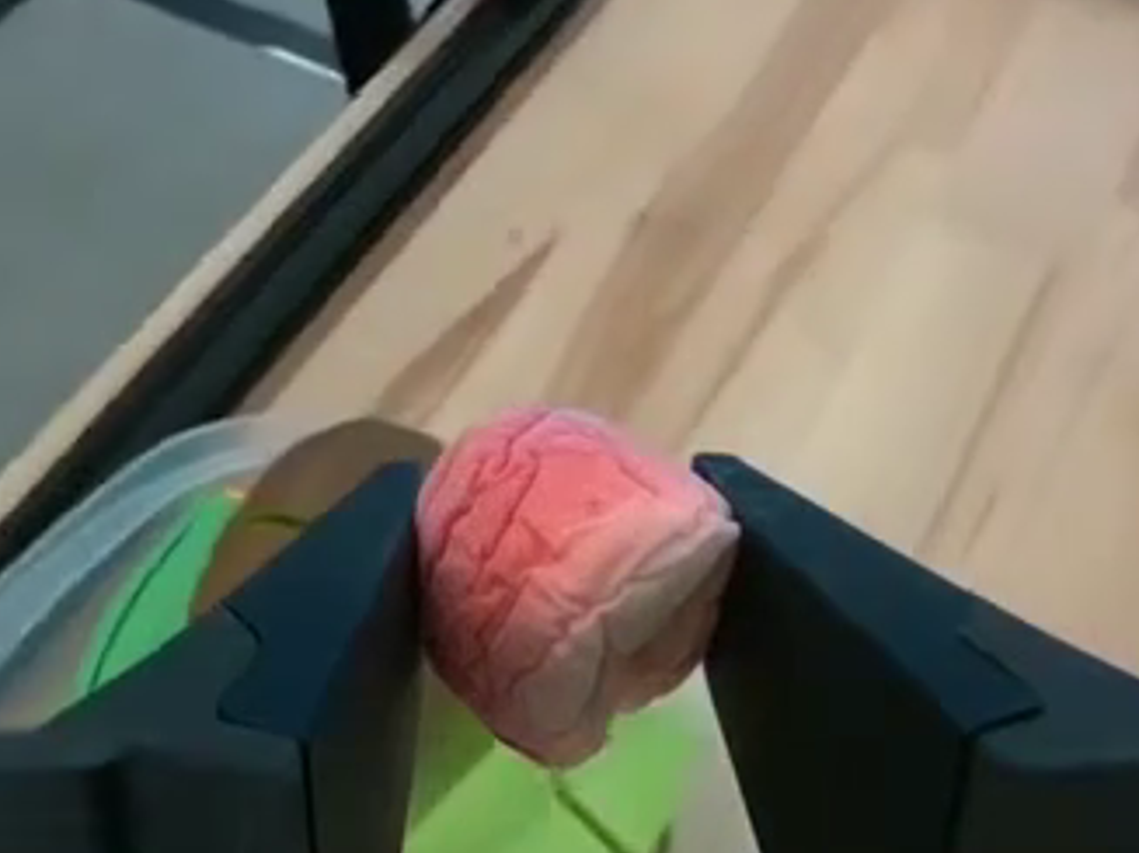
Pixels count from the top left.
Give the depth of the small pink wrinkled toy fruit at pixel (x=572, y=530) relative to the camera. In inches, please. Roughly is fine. 3 in
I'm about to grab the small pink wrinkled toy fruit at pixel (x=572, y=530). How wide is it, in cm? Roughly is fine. 3 cm
